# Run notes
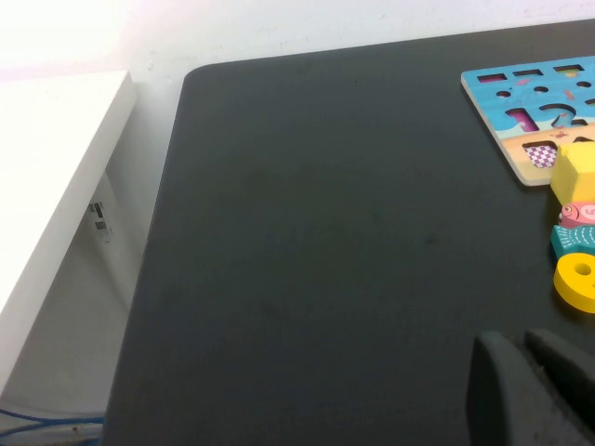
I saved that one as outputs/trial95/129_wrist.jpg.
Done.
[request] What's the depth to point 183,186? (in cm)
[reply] 43.8 cm
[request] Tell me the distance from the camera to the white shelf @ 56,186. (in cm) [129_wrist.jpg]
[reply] 42.9 cm
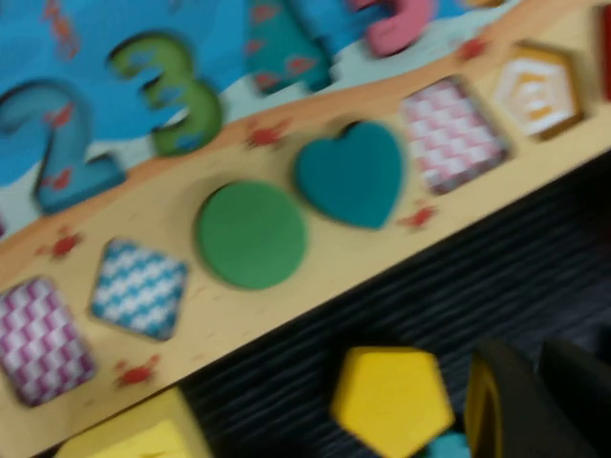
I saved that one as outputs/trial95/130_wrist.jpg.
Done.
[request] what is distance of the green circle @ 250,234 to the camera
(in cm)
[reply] 17.2 cm
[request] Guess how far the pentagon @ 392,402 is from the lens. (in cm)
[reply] 17.6 cm
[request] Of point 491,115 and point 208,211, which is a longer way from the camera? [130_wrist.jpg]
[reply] Point 491,115
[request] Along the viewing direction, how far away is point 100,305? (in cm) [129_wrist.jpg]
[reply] 65.7 cm
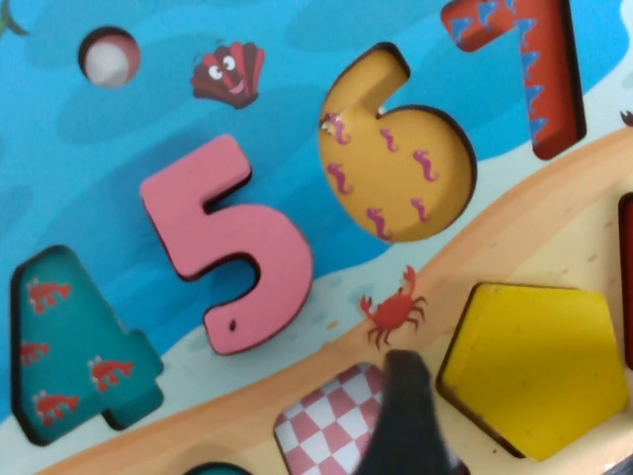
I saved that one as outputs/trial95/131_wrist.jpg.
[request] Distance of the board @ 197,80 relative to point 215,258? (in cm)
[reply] 3.6 cm
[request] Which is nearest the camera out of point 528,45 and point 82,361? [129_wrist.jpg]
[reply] Point 528,45
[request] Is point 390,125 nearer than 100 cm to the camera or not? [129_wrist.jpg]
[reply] Yes
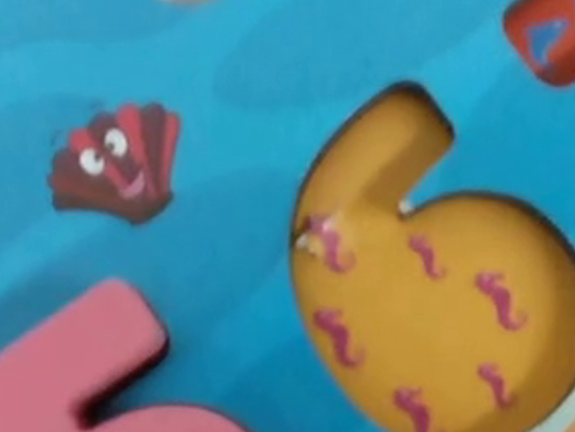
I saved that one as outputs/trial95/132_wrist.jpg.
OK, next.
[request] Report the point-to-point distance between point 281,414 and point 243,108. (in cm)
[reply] 3.4 cm
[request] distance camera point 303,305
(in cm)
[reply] 13.3 cm
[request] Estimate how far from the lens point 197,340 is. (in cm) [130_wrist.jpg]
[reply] 17.3 cm
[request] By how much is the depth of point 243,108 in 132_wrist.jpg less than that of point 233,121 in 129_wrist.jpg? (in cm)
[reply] 37.9 cm
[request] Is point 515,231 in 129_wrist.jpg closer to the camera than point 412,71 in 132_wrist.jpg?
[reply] No
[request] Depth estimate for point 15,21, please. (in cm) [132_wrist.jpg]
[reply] 14.0 cm
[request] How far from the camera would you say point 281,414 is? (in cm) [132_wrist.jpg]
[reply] 12.9 cm
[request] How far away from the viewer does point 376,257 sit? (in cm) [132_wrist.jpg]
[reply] 13.4 cm
